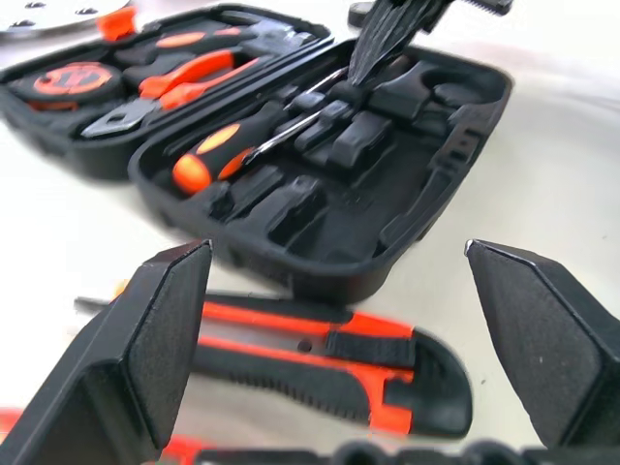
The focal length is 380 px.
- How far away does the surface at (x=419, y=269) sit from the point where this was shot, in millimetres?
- Around 166 mm.
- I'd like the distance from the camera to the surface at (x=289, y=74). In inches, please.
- The depth is 10.2 in.
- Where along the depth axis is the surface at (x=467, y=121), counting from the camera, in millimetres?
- Around 221 mm.
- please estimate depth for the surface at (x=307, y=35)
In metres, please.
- Approximately 0.315 m.
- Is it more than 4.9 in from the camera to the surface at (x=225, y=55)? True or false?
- True
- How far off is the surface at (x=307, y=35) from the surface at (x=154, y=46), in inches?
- It's about 4.8 in.
